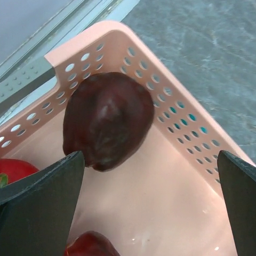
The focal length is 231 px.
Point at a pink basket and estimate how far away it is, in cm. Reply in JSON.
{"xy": [180, 123], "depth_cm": 21.9}
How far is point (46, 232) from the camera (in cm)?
9.5
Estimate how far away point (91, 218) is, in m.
0.217
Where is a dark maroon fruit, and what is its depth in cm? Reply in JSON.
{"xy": [108, 120], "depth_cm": 17.4}
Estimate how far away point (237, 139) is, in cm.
28.4
